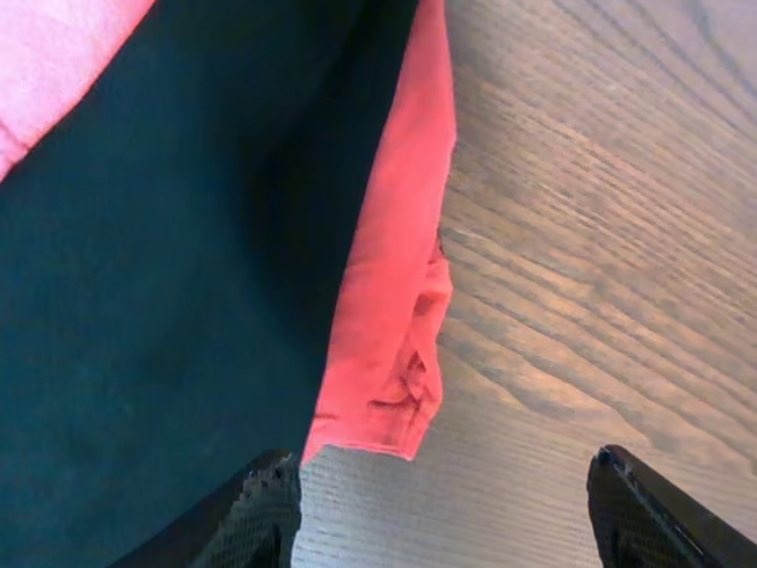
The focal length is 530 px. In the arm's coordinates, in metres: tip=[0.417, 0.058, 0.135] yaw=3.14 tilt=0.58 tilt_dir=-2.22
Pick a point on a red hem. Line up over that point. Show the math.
Red hem: pixel (393, 319)
Going straight down, the gripper lands at: (328, 366)
Offset right in the image ≈ 0.027 m
Offset up in the image ≈ 0.019 m
Image right, in the arm's axes = (cos(yaw), sin(yaw)) = (cos(3.14), sin(3.14)) = (-1.000, 0.002)
Image up, in the arm's axes = (-sin(yaw), cos(yaw)) = (-0.002, -1.000)
Move = offset right × image right + offset up × image up = 0.027 × (-1.000, 0.002) + 0.019 × (-0.002, -1.000) = (-0.027, -0.019) m
Goal = tip + move = (0.417, 0.058) + (-0.027, -0.019) = (0.390, 0.039) m
Distance to move = √((-0.027)² + (-0.019)²) = 0.033 m
Already lined up (within 0.02 m)? 0.033 ≥ 0.02, so no
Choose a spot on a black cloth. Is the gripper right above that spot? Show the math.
Black cloth: pixel (115, 302)
Going straight down, the gripper lands at: (328, 366)
Offset right in the image ≈ -0.073 m
Offset up in the image ≈ 0.026 m
Image right, in the arm's axes = (cos(yaw), sin(yaw)) = (cos(3.14), sin(3.14)) = (-1.000, 0.002)
Image up, in the arm's axes = (-sin(yaw), cos(yaw)) = (-0.002, -1.000)
Move = offset right × image right + offset up × image up = -0.073 × (-1.000, 0.002) + 0.026 × (-0.002, -1.000) = (0.073, -0.026) m
Goal = tip + move = (0.417, 0.058) + (0.073, -0.026) = (0.490, 0.032) m
Distance to move = √(0.073² + (-0.026)²) = 0.077 m
Lined up (within 0.02 m)? 0.077 ≥ 0.02, so no
